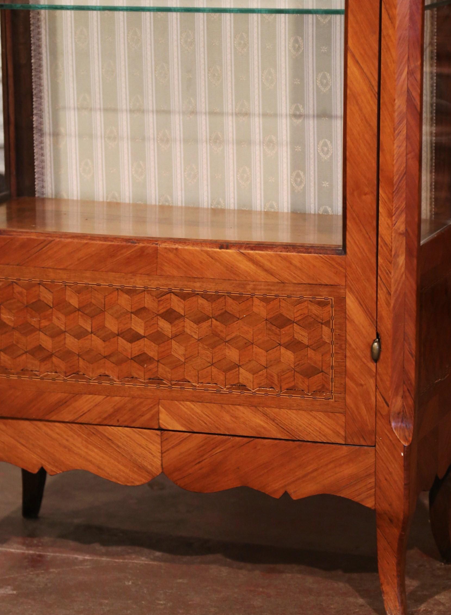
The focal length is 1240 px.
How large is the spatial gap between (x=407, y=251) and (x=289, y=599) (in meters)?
0.66

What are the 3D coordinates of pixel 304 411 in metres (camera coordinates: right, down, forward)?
(0.13, 0.17, 2.06)

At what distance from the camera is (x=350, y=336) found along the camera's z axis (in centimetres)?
201

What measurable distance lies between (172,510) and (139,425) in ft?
1.75

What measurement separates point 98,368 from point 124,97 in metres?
0.47

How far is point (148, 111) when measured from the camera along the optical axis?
211cm

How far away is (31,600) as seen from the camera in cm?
218

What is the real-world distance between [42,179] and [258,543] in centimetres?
83

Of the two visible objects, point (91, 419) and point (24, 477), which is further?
point (24, 477)

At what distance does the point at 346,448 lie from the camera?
2049 millimetres

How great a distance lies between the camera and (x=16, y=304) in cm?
213

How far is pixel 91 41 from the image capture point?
2.10 metres

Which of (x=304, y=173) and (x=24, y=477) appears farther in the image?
(x=24, y=477)

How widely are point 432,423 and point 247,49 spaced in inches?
28.7

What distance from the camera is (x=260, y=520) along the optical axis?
255 cm

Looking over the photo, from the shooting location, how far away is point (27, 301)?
2.12 meters

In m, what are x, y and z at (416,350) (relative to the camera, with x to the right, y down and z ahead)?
(0.31, 0.07, 2.02)

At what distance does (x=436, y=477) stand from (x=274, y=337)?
49 centimetres

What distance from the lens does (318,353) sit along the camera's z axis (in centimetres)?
203

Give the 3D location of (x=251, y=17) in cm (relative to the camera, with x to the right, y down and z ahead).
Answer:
(4, -48, 203)
